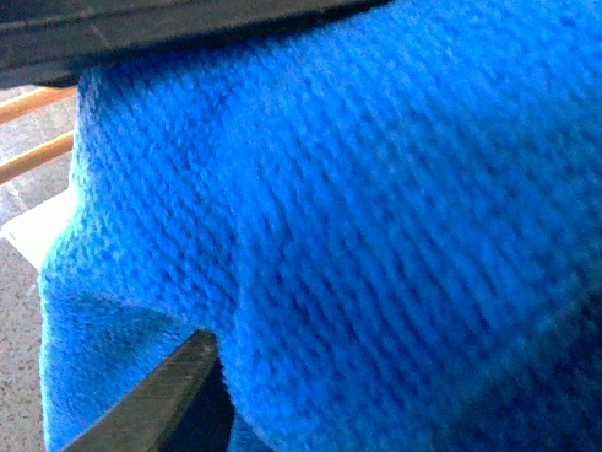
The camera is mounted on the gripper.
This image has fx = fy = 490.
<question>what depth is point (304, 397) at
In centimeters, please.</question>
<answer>6.2 cm from the camera.</answer>
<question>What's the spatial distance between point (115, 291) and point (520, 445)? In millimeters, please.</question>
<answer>Straight line: 63 mm.</answer>
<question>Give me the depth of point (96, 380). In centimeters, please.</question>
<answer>10.9 cm or so.</answer>
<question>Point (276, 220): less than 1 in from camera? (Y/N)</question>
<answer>N</answer>
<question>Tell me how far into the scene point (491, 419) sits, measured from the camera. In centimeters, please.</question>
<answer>It's 6.0 cm away.</answer>
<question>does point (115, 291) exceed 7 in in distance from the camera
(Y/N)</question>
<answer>N</answer>
